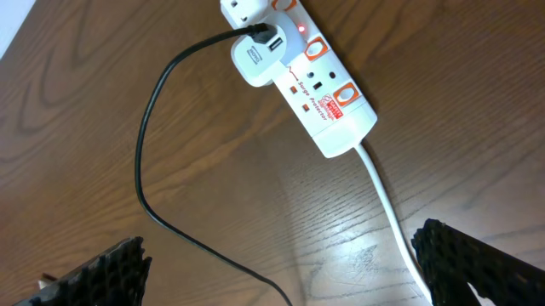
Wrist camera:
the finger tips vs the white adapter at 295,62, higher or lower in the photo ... lower
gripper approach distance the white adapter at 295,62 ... 8.6 inches
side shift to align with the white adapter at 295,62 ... right: 1.0 inches
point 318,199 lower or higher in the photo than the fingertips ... higher
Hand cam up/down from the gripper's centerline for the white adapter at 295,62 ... up
